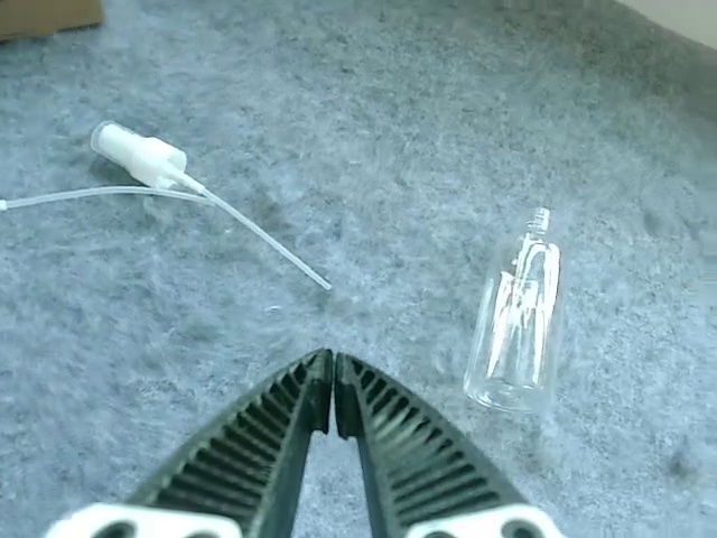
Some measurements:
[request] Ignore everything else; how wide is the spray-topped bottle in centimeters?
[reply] 4.7 cm
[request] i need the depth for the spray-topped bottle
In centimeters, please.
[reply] 26.5 cm
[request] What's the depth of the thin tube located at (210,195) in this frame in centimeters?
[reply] 26.1 cm
